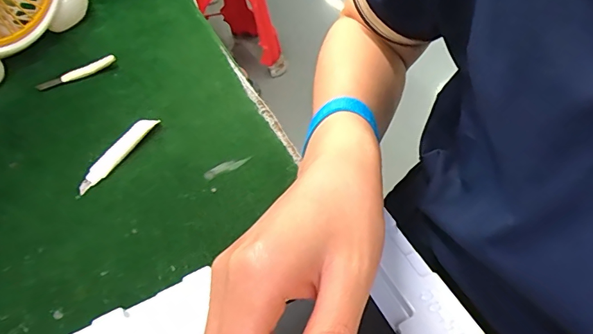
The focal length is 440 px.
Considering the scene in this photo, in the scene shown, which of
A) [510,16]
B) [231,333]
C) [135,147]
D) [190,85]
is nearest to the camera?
[231,333]

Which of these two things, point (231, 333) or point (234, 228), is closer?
point (231, 333)

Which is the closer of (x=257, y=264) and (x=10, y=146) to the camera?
(x=257, y=264)

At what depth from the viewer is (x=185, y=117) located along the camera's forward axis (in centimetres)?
42.8

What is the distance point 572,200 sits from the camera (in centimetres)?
19.7

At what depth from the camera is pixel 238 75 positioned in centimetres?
46.1

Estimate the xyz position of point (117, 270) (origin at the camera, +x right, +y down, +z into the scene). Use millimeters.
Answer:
(-131, 76, 324)

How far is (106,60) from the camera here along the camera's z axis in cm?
48.4

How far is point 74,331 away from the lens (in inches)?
11.40

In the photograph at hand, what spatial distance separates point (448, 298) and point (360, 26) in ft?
0.732

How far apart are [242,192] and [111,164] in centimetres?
12.5

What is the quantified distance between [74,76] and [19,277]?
236 mm

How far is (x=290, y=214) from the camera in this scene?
18.8 cm

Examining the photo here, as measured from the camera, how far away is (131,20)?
54.3 cm

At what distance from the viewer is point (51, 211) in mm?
367

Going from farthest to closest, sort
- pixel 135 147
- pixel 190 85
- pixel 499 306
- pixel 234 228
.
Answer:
1. pixel 190 85
2. pixel 135 147
3. pixel 234 228
4. pixel 499 306

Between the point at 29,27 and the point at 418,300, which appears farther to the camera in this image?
the point at 29,27

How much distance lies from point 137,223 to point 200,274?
0.083m

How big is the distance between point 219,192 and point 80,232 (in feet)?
0.374

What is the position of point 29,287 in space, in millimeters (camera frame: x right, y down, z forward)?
(-195, 88, 323)

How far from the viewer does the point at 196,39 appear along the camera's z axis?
19.89 inches

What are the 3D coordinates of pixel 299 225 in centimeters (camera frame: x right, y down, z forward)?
(0.1, 2.4, 18.2)

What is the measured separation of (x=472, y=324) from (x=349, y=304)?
4.97 inches
